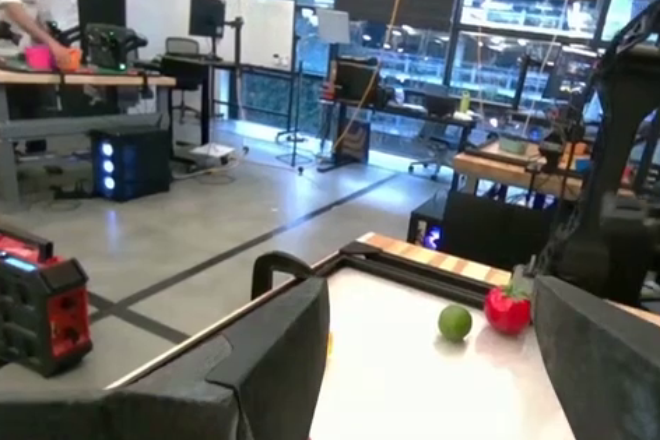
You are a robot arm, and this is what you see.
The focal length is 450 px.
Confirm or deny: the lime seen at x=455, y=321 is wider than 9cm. no
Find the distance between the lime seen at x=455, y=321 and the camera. 619mm
